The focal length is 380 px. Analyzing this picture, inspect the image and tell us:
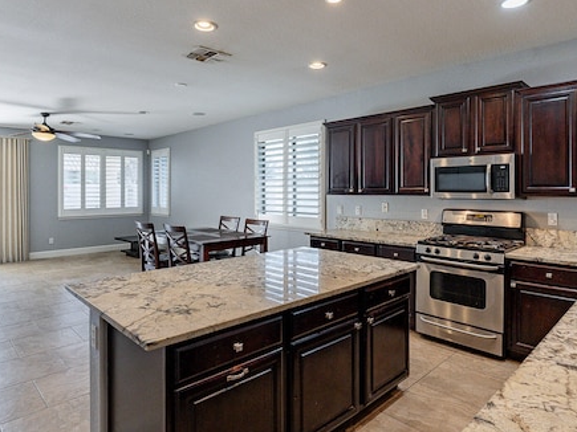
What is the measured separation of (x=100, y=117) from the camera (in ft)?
21.3

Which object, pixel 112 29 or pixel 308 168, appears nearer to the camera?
pixel 112 29

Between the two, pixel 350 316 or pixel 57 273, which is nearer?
pixel 350 316

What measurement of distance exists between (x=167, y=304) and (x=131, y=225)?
26.5 ft

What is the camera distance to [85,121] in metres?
6.86

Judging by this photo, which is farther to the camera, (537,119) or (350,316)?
(537,119)

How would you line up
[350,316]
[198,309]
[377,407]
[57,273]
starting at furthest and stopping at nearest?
[57,273] > [377,407] > [350,316] > [198,309]

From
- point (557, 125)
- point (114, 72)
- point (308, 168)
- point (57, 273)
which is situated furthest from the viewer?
point (57, 273)

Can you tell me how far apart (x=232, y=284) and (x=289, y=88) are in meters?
3.21

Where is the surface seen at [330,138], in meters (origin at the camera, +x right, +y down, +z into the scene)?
(0.54, -0.99, 4.82)

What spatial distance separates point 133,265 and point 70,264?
4.18 feet

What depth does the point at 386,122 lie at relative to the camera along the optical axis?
4255 mm

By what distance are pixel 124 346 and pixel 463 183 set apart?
3.22 meters

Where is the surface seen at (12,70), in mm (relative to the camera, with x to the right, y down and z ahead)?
(-2871, -1517, 3877)

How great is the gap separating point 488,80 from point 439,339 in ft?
8.42

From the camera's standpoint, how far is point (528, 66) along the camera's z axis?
3.50 m

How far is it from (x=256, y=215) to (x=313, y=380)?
444cm

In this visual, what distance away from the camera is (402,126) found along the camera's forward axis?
13.5ft

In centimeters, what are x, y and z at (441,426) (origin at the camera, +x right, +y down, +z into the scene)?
(94, 129, 247)

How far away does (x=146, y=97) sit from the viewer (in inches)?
201

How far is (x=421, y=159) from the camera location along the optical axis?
3995 mm

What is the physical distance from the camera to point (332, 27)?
2.94 metres

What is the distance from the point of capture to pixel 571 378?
110 cm
